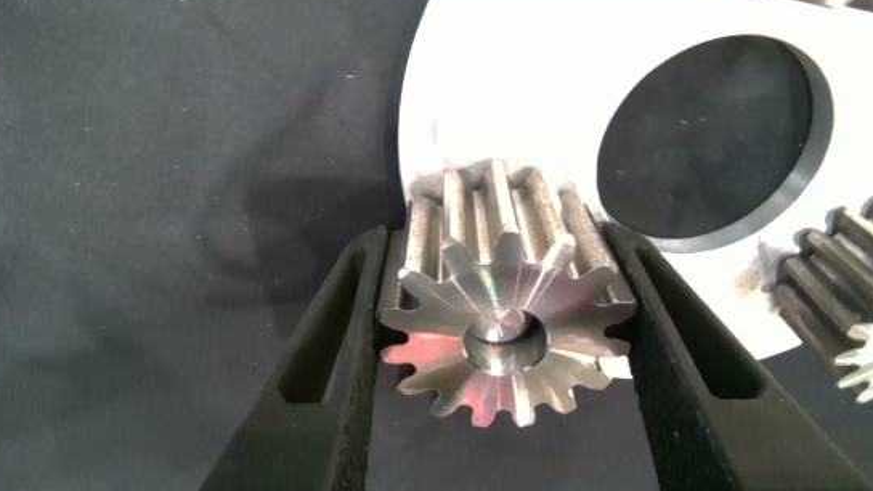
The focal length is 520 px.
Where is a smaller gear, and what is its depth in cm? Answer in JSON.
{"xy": [865, 288], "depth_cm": 11.2}
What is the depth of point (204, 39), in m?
0.107
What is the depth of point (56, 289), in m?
0.143
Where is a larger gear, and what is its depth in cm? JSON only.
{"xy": [512, 296], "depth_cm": 9.7}
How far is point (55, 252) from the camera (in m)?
0.137
